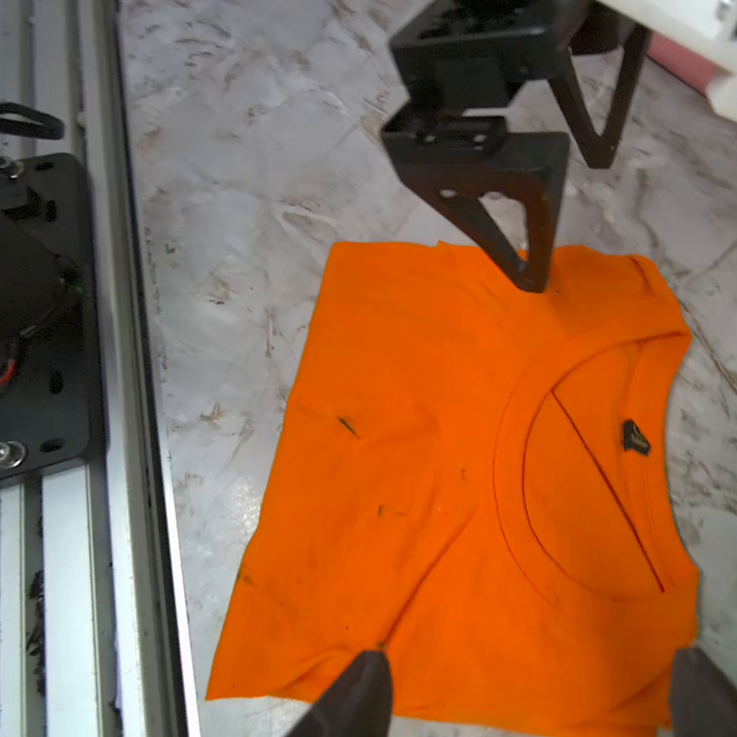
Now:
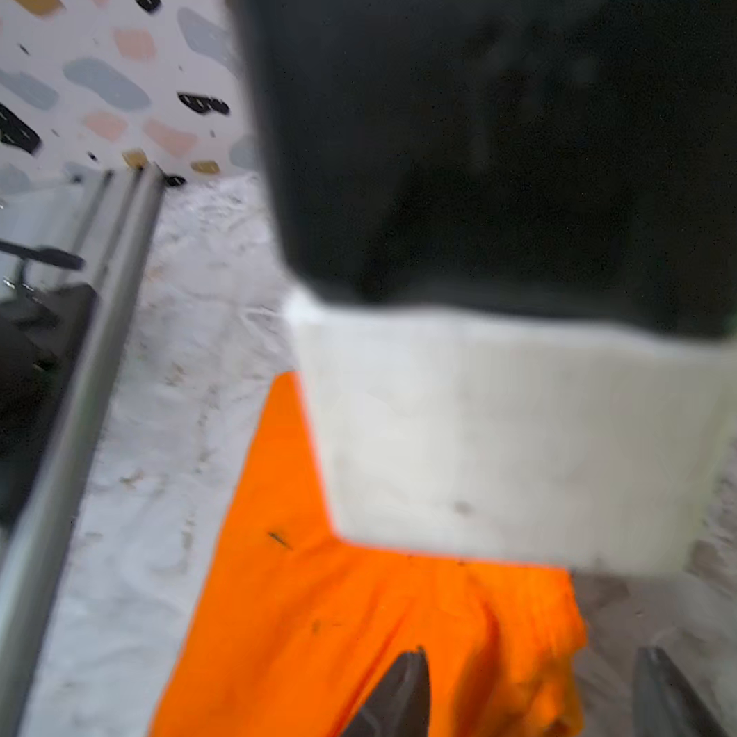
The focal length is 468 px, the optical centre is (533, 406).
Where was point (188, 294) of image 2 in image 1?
[203, 178]
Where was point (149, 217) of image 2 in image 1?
[111, 44]
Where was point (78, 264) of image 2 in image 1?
[63, 134]
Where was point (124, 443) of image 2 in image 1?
[189, 375]
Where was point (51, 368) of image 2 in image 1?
[76, 280]
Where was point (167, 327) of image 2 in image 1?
[190, 223]
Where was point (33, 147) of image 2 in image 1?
out of view
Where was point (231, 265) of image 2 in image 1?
[245, 139]
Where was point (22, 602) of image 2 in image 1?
[142, 542]
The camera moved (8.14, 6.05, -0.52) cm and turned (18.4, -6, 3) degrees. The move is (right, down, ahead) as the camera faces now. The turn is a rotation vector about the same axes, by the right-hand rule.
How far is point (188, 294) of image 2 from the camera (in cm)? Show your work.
Match in image 1: (203, 178)
Lens distortion: small, but non-square pixels can throw off triangulation
Estimated depth ≈ 37.2 cm
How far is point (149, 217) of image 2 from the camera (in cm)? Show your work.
Match in image 1: (111, 44)
Lens distortion: small, but non-square pixels can throw off triangulation
Estimated depth ≈ 44.4 cm
